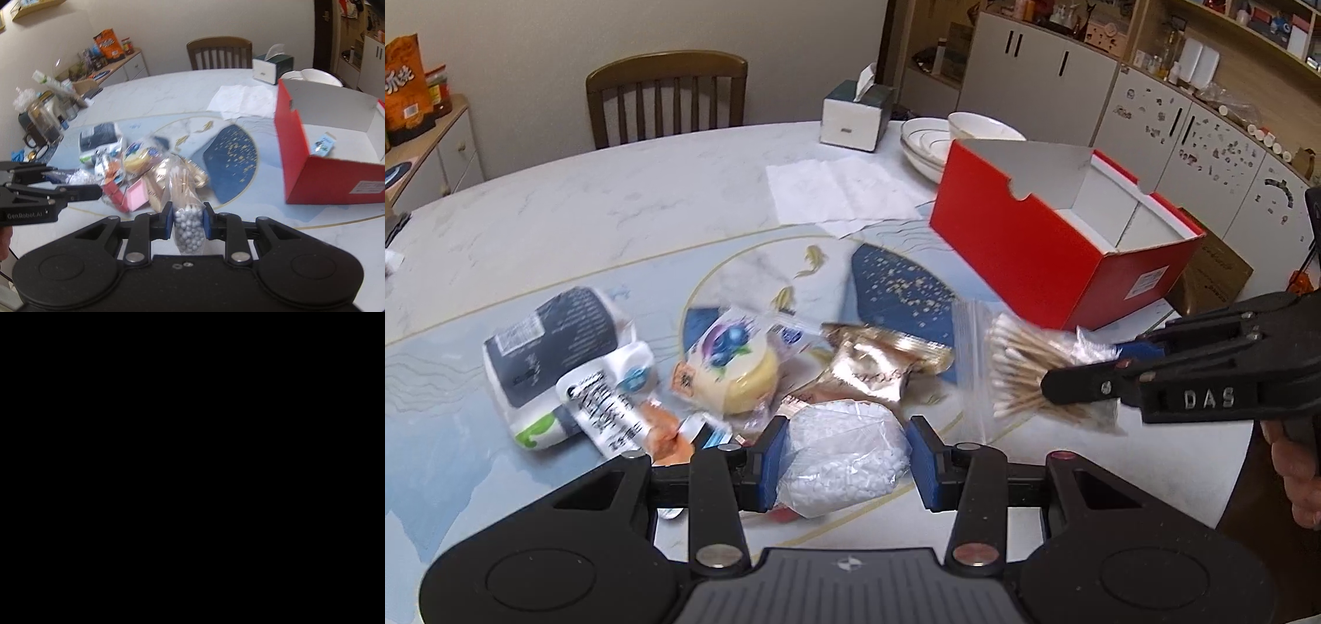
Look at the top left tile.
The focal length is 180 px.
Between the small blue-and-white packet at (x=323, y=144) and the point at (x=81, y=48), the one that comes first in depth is the small blue-and-white packet at (x=323, y=144).
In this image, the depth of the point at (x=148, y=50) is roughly 1133 mm.
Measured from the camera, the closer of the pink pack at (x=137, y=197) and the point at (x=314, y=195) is the point at (x=314, y=195).
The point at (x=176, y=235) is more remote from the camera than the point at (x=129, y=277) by 80 mm.
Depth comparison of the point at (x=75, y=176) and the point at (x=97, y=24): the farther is the point at (x=97, y=24).
